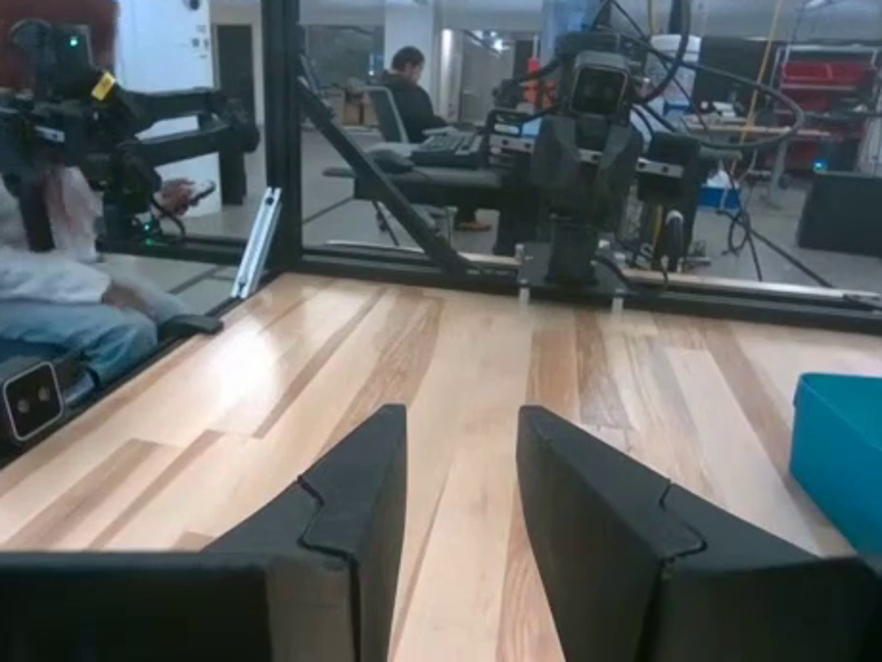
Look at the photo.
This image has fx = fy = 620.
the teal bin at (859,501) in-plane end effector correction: Right 0.25 m and down 0.16 m.
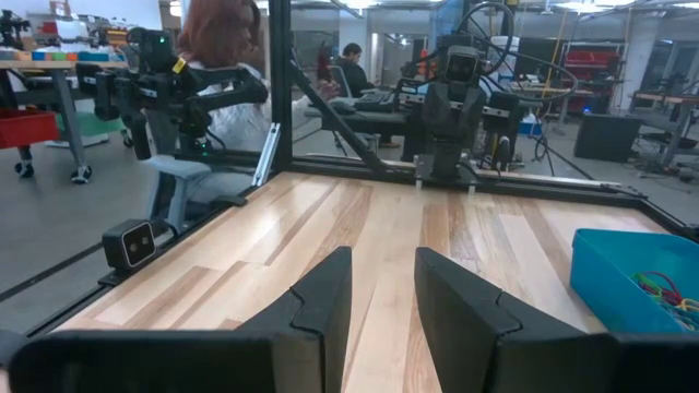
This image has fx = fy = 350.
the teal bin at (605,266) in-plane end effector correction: Right 0.25 m and down 0.13 m.
